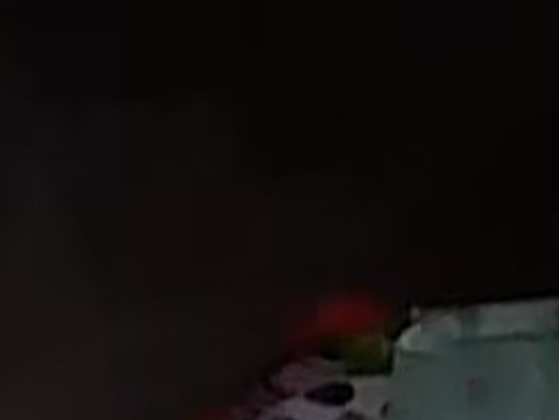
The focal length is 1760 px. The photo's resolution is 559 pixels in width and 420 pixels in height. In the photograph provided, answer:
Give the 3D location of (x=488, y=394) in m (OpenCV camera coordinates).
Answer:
(0.118, 0.104, 0.993)

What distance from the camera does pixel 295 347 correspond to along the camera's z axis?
3.703 ft

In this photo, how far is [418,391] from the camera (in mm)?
1039

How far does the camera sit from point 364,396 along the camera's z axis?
106.5 centimetres

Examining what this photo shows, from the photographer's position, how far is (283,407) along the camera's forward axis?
107.1cm

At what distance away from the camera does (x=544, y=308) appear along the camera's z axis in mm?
1037

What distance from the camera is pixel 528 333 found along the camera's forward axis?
103.4 cm

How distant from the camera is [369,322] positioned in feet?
3.562

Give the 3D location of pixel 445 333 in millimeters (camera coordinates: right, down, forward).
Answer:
(101, 75, 1062)

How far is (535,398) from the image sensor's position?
1001 mm

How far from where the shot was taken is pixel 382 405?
1055mm
